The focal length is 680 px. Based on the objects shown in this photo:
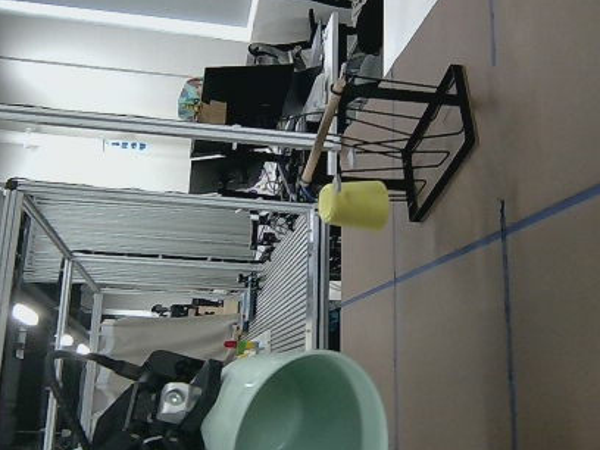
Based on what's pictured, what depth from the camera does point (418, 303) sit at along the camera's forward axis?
1.03 meters

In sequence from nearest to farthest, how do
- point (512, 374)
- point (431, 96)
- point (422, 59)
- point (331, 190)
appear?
1. point (512, 374)
2. point (431, 96)
3. point (331, 190)
4. point (422, 59)

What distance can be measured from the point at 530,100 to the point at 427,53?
36.7cm

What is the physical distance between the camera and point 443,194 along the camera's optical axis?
954 millimetres

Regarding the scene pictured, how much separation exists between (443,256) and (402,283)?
0.19 m

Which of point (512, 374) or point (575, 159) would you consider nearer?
point (575, 159)

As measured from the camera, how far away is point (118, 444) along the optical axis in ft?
1.27

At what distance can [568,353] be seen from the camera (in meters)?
0.62

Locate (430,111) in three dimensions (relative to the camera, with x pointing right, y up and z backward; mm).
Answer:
(192, 169, -1001)

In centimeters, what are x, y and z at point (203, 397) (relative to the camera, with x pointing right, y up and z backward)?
(-5.3, -9.5, -37.5)

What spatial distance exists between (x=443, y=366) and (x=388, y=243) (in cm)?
32.2

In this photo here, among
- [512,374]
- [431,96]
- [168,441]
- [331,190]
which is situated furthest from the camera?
[331,190]

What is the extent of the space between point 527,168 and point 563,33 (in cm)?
14.2

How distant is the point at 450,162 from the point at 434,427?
0.36 meters

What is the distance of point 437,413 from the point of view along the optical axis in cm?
93.4

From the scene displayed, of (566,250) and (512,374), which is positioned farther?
(512,374)

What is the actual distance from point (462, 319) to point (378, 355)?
38.3 centimetres

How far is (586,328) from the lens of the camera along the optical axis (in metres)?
0.60

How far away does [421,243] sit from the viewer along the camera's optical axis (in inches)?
40.66

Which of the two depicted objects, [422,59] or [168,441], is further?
[422,59]

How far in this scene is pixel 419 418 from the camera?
99.8 centimetres

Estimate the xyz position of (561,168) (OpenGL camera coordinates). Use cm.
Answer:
(25.2, 5.5, -65.6)

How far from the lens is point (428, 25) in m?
1.06
